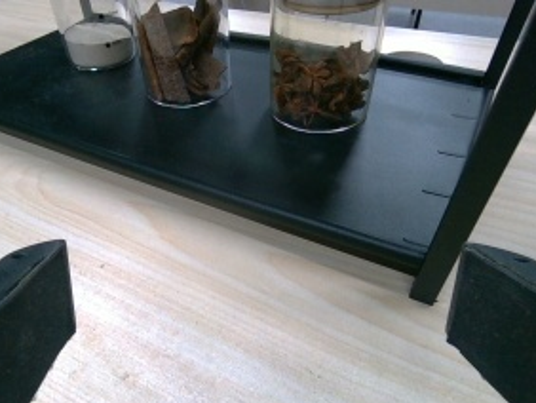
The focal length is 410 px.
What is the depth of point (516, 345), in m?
0.071
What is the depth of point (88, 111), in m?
0.295
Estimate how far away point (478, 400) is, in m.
0.146
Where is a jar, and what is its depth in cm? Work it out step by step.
Pixel: (325, 31)
Edge pixels: (270, 66), (375, 66)
Size in the image = 375 - 270 = 105 px
Real size ≈ 6.0 cm
Distance from the camera = focal length · real size / size in the image = 410 · 6.0 / 105 = 23.4 cm
